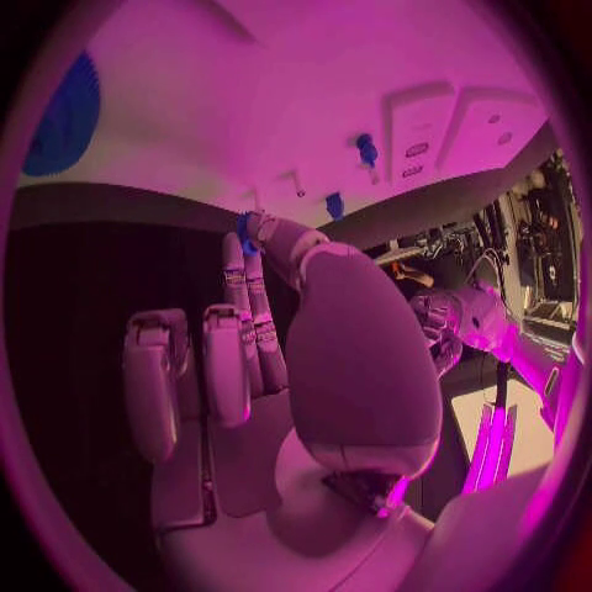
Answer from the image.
Check the photo: how much farther is point (294, 205) than point (202, 133)?
A) 12.0 cm
B) 54.5 cm
C) 5.7 cm
D) 25.6 cm
A
Check which of point (280, 146) and point (290, 179) is farther from the camera.
A) point (290, 179)
B) point (280, 146)
A
What depth would a depth sensor at the camera report for point (209, 121)?
A) 6.9 cm
B) 10.0 cm
A
